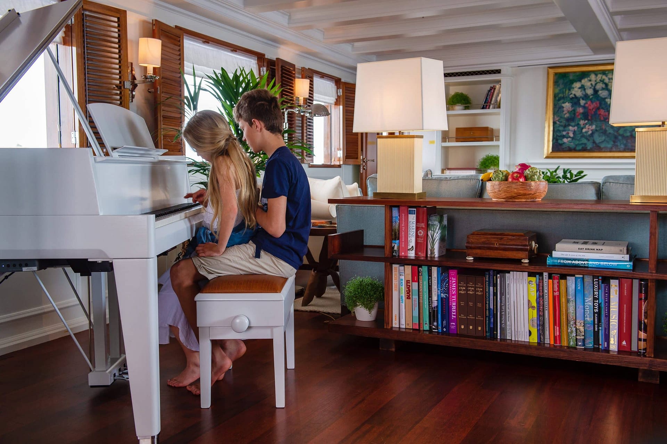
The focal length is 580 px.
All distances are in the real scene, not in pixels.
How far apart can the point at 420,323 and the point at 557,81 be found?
5.44 metres

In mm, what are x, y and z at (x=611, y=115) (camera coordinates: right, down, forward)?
(1217, -466, 2547)

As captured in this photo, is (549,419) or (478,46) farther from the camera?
(478,46)

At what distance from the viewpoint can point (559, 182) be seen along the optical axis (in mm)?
3402

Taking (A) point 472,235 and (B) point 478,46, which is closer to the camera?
(A) point 472,235

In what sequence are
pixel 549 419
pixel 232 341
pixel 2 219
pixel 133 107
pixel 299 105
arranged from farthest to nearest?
1. pixel 299 105
2. pixel 133 107
3. pixel 232 341
4. pixel 549 419
5. pixel 2 219

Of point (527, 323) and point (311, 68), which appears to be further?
point (311, 68)

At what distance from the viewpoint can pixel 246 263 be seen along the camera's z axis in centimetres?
232

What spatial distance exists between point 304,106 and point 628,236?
352cm

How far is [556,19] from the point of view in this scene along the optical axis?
579 centimetres

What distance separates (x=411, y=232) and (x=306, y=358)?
817 mm

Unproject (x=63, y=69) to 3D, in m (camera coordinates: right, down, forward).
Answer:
(-1.71, -0.97, 3.69)

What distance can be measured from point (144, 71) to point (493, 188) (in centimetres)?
278

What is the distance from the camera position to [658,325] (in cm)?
279

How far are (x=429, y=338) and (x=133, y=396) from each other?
152cm

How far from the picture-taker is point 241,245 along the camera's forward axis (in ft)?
7.69

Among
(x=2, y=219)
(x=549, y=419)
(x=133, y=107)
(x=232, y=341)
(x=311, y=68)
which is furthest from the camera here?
(x=311, y=68)

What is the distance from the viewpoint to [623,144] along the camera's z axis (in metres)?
7.06

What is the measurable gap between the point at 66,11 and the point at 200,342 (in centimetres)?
122

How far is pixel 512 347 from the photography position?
2686mm

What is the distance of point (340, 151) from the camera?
7.22 metres

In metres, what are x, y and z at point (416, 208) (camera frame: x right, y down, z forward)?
(0.42, -0.07, 2.95)

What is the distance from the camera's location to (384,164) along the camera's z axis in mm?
3047
